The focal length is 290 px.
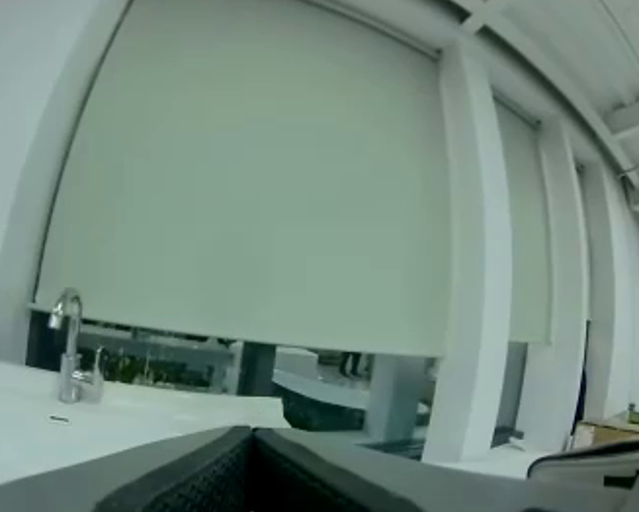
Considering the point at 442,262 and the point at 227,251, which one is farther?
the point at 442,262

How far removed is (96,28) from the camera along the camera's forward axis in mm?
688

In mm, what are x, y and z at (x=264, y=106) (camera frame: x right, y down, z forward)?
(-182, -558, 1032)

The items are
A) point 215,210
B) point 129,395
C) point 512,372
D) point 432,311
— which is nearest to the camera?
point 129,395

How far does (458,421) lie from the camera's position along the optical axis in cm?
110.6

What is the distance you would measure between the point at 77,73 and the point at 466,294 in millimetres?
1665

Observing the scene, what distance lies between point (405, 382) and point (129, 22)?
6.762ft

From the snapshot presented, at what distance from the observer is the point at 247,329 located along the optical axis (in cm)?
89.8

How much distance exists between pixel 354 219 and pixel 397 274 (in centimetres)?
27.9

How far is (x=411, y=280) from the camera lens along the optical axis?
122.1 cm

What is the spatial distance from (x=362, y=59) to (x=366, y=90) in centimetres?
19.1

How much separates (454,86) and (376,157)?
766 millimetres

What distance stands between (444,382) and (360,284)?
598 mm

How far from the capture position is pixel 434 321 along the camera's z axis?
4.123 feet

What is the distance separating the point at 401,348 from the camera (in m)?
1.161

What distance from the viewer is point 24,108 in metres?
0.513

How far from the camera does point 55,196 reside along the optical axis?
2.197ft

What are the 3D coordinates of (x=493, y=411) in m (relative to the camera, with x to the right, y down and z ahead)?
(0.777, 0.637, 1.139)

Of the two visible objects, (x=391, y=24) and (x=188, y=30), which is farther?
(x=391, y=24)

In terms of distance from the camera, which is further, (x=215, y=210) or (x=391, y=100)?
(x=391, y=100)

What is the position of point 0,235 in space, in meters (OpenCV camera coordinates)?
(-0.759, -0.073, 0.459)

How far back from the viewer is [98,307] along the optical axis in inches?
27.48

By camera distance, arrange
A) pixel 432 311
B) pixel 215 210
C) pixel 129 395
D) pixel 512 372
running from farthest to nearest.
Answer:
pixel 512 372, pixel 432 311, pixel 215 210, pixel 129 395
